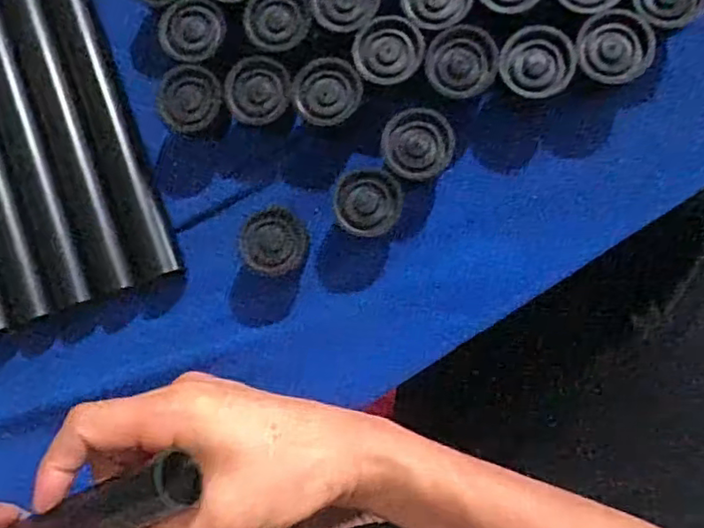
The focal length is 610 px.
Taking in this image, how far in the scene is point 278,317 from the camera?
34.1 centimetres

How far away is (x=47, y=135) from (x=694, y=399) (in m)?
0.475

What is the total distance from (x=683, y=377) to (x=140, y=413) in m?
0.405

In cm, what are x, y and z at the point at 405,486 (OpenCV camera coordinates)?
(2.4, 10.2, 27.9)

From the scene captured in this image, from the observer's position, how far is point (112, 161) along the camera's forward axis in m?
0.337

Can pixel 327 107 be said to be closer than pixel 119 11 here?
Yes

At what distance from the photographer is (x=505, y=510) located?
28.1 centimetres

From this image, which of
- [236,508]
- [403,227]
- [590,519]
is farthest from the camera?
[403,227]

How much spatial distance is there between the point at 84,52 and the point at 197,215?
11.2 cm

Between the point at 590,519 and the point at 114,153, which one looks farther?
the point at 114,153

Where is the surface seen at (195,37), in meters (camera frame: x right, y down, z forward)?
(-0.082, -0.118, 0.320)

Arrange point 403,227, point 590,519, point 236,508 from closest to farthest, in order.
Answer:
point 236,508 → point 590,519 → point 403,227

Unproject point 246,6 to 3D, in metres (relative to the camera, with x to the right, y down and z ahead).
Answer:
(-0.055, -0.134, 0.320)

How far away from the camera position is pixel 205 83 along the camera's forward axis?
32.0cm

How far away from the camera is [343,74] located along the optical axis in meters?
0.312

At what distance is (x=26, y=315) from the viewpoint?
33.5 cm

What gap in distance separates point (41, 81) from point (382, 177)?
0.206 meters

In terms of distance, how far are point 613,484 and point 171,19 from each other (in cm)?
47.9

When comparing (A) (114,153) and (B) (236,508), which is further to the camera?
(A) (114,153)

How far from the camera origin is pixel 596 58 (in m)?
0.296

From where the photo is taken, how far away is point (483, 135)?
331 mm

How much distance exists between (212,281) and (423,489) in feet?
0.525

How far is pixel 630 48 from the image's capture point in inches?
11.60
